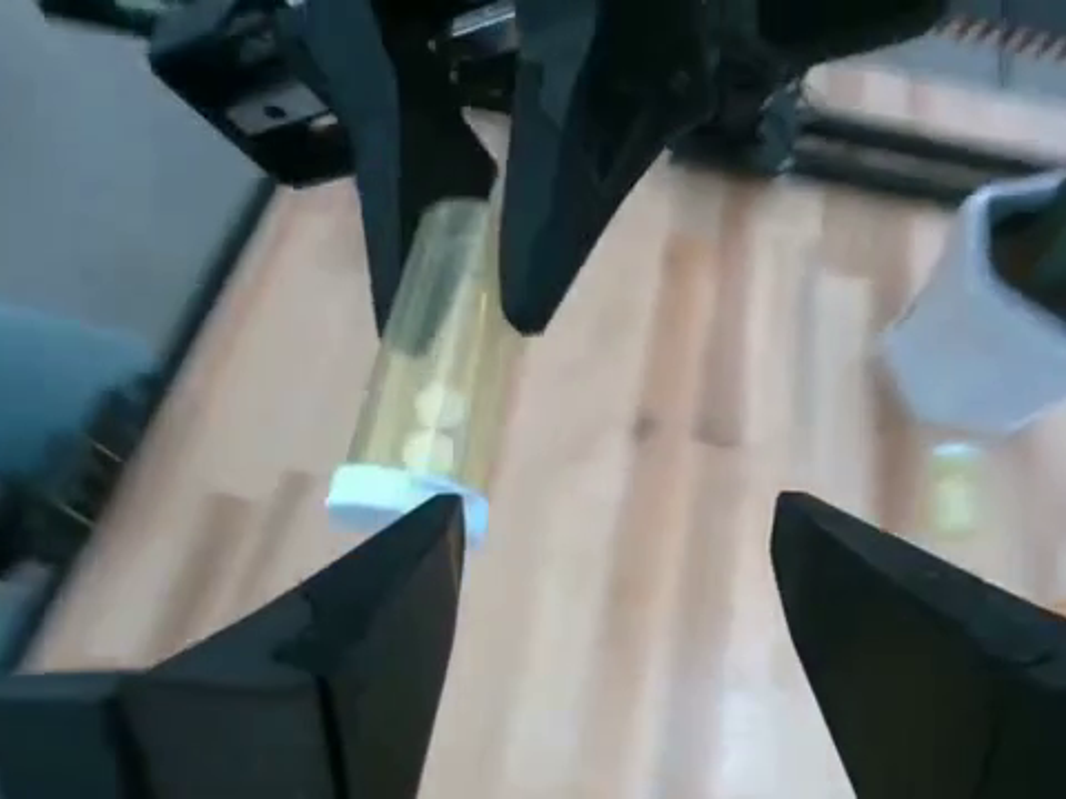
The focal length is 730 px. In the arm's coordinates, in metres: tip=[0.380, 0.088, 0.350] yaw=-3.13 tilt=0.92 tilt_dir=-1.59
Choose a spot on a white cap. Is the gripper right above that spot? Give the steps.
White cap: at (376, 491)
Spot straight below the gripper: (542, 770)
Offset right in the picture ≈ -0.038 m
Offset up in the picture ≈ 0.007 m
Picture right, in the arm's axes = (cos(yaw), sin(yaw)) = (cos(-3.13), sin(-3.13)) = (-1.000, -0.012)
Picture up, in the arm's axes = (-sin(yaw), cos(yaw)) = (0.012, -1.000)
Move = offset right × picture right + offset up × picture up = -0.038 × (-1.000, -0.012) + 0.007 × (0.012, -1.000) = (0.038, -0.007) m
Target = tip + move = (0.380, 0.088) + (0.038, -0.007) = (0.418, 0.081) m
Length of the move = √(0.038² + (-0.007)²) = 0.039 m
Lined up (within 0.02 m)? 0.039 ≥ 0.02, so no
